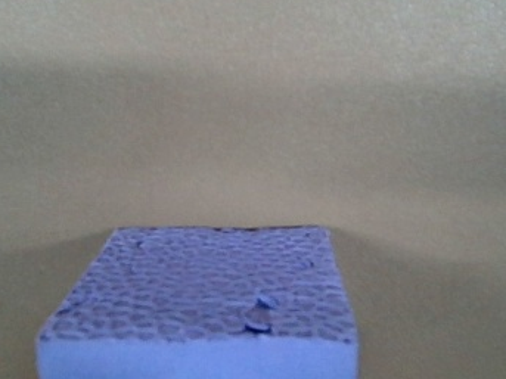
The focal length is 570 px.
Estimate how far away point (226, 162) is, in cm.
15.5
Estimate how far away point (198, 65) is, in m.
0.15
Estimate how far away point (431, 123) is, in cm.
15.4
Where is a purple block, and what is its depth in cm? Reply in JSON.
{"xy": [192, 323], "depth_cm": 10.8}
